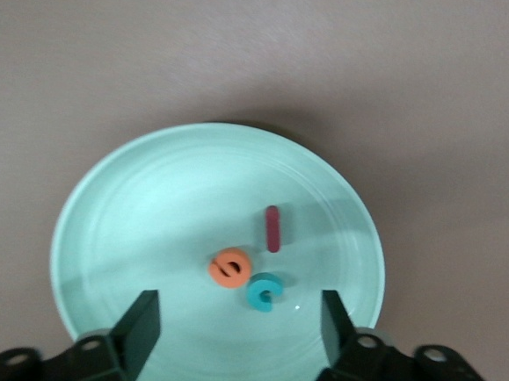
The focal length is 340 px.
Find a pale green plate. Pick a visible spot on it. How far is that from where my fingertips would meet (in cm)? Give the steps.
Where the fingertips would meet: pixel (240, 302), depth ≈ 16.4 cm
Pale green plate: pixel (184, 192), depth ≈ 20.5 cm
Ahead = object depth - fingertip depth = 20.5 - 16.4 = 4.1 cm
Right of the fingertips ≈ -3.7 cm
Down from the fingertips ≈ -5.1 cm
Distance = √(ahead² + right² + down²) = √(4.1² + (-3.7)² + (-5.1)²) = 7.5 cm
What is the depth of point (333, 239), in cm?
20.8
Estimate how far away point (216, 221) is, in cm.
21.0
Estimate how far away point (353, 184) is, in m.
0.209
